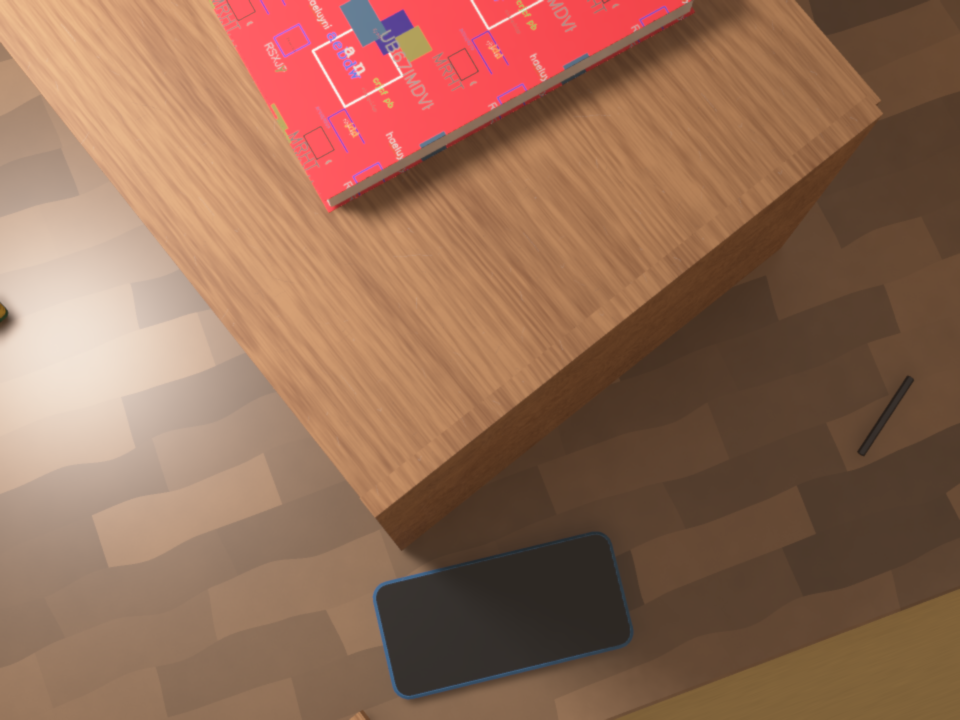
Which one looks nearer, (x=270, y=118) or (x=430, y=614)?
(x=270, y=118)

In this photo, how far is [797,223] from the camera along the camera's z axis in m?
1.04

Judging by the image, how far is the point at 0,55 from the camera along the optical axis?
1140mm

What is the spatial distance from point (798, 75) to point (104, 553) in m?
0.51

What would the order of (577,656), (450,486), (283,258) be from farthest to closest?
(577,656)
(450,486)
(283,258)

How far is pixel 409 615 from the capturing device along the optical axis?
3.539 ft

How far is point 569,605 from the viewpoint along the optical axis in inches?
42.51

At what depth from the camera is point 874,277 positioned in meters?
1.12

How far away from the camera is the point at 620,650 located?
108.4 centimetres

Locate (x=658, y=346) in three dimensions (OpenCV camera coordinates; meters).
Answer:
(0.108, -0.008, 1.112)

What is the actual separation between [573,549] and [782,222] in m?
0.24

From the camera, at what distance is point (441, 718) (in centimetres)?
107.8

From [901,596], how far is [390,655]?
0.30 m

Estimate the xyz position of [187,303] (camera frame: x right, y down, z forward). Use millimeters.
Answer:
(-178, -34, 1116)

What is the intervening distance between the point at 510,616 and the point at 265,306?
0.33 metres

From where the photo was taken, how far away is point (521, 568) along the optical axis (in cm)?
108.3

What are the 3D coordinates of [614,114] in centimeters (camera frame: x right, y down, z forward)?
(6.2, -11.3, 83.9)

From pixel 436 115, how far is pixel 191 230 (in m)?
0.12

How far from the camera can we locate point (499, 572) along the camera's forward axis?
42.63 inches

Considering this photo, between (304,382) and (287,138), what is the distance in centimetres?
11.3

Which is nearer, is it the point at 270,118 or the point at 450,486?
the point at 270,118

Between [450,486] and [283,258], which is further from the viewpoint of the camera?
[450,486]

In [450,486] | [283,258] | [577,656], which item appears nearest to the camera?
[283,258]
